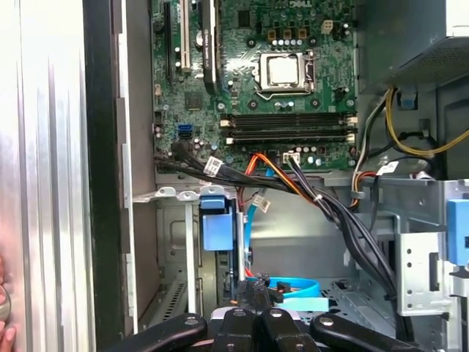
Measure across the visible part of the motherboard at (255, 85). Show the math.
True span ≈ 24.3 cm
Endpoints: (154, 85), (355, 85)
Apparent span = 355 − 154 = 201 px
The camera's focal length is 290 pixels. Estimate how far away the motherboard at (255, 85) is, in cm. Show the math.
Distance from the camera = focal length × true span / apparent span = 290 × 24.3 / 201 = 35.1 cm
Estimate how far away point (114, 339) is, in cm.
19.5
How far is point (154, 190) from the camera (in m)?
0.356
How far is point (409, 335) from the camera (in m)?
0.230
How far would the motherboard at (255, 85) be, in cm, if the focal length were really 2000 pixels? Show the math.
Distance from the camera = focal length × true span / apparent span = 2000 × 24.3 / 201 = 241.8 cm
